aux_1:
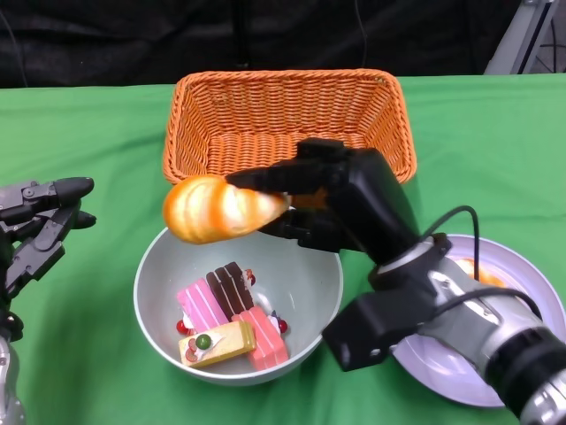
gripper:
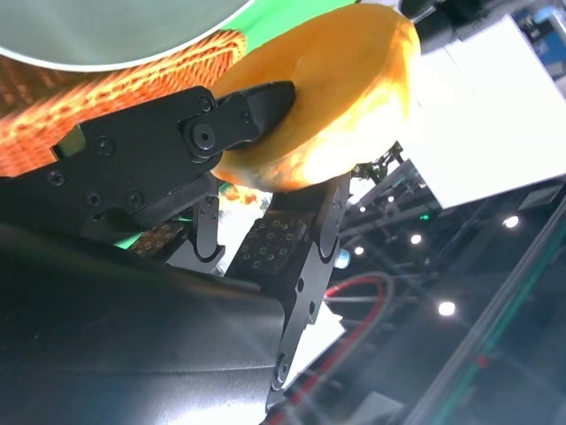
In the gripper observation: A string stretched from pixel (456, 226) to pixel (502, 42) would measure 4.24 meters.
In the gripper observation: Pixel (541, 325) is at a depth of 3.03 meters.
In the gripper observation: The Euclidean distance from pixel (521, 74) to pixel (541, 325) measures 2.28 meters.
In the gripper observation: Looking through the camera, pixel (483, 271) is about 4.22 meters away.
